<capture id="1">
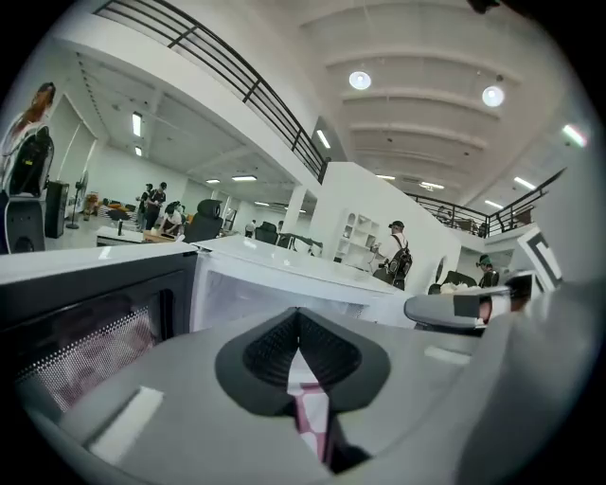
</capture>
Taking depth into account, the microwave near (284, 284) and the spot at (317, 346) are 12 cm apart.
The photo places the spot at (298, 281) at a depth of 20 cm.
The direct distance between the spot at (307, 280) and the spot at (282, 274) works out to 4 cm.
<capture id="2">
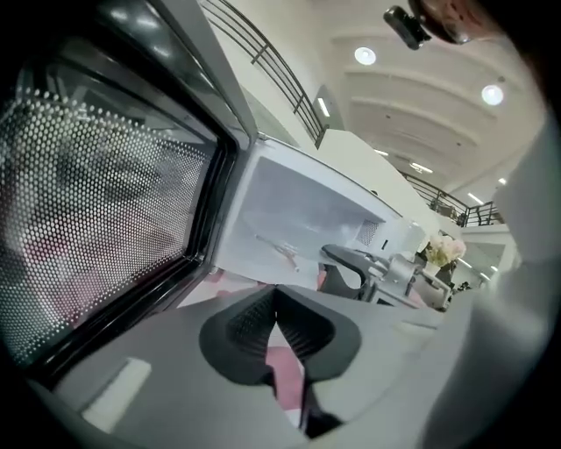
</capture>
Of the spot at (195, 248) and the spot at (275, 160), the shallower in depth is the spot at (195, 248).
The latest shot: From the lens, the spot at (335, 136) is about 320 cm away.
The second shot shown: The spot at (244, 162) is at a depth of 16 cm.
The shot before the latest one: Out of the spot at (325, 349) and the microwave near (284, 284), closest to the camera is the spot at (325, 349).
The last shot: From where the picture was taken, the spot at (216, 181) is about 14 cm away.
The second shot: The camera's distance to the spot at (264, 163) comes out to 19 cm.
